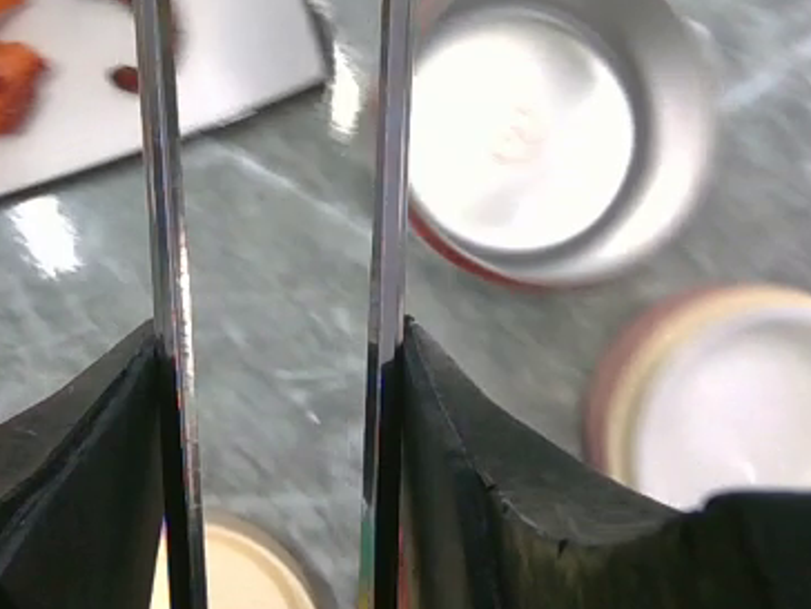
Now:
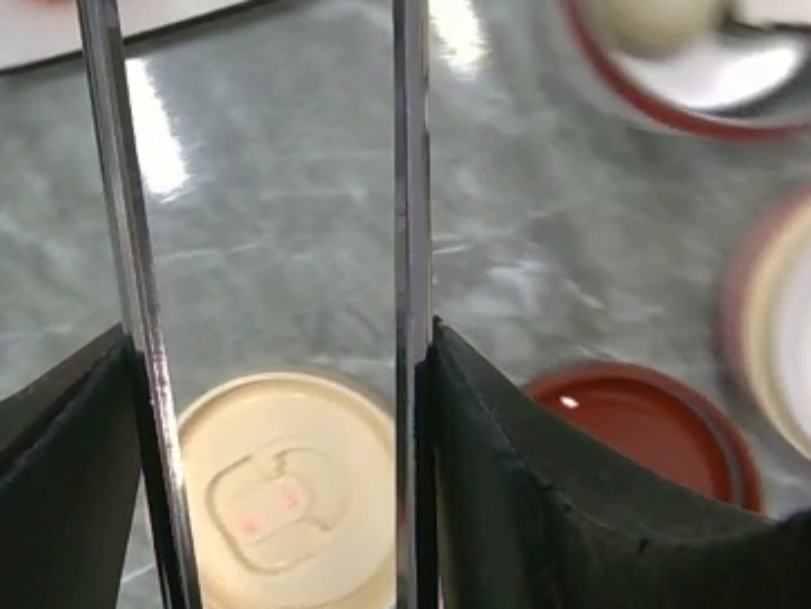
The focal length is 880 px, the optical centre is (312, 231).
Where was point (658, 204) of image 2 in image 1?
[523, 330]
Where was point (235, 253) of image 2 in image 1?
hidden
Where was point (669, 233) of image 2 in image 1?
[535, 357]
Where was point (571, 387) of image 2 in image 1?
hidden
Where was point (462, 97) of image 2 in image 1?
[331, 239]
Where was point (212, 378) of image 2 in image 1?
hidden
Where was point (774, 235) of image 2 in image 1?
[627, 362]
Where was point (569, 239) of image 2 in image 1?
hidden
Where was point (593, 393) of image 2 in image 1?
hidden
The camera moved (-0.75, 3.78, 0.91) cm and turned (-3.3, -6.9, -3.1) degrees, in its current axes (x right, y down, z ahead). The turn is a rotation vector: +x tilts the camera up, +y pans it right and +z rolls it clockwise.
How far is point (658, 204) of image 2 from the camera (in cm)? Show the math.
Match in image 1: (523, 330)
Lens distortion: small
Corrected for the turn = (523, 330) rotated by (3.3, 6.9, 3.1) degrees = (633, 296)
Parallax in y = 296 - 204 = 92 px
Pixels from centre = 296 - 231 = 65 px
Depth = (focal length · move down - pixels from centre · move ahead) / parallax = (880 · 3.78 - 65 · 0.91) / 92 = (3326.4 - 59.15) / 92 = 3267.25 / 92 = 35.5 cm
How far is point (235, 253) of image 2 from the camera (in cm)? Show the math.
Match in image 1: hidden, so can't triangulate
Estimated depth ≈ 37.2 cm
